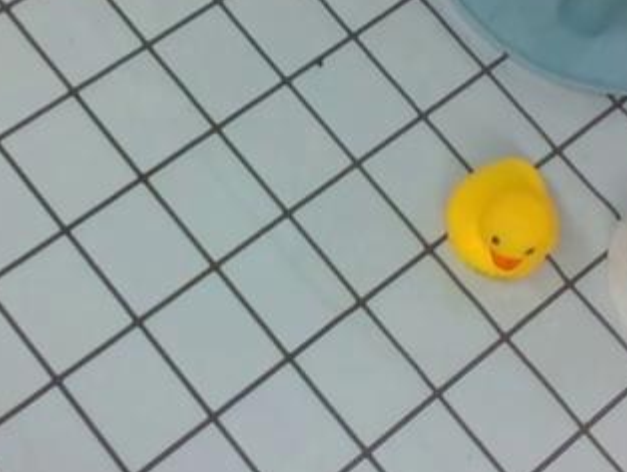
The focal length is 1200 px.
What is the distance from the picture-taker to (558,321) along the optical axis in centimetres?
51.2

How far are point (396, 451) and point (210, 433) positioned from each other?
0.07 metres

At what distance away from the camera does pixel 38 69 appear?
1.623 ft

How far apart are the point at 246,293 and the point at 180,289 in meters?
0.03

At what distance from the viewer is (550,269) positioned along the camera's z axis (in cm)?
51.9

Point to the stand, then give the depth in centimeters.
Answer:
[542,21], 55.6 centimeters

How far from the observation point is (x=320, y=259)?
0.50 metres

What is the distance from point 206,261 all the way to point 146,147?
0.05 m

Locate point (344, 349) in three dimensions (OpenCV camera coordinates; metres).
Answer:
(0.012, 0.045, 0.486)

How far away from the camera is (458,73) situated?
1.771 ft

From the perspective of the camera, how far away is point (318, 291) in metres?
0.49

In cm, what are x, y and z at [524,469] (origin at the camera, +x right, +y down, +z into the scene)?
(8.3, 9.3, 48.7)

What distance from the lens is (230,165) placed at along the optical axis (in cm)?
50.0

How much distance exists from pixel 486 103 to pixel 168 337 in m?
0.18

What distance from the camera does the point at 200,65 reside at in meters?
0.51
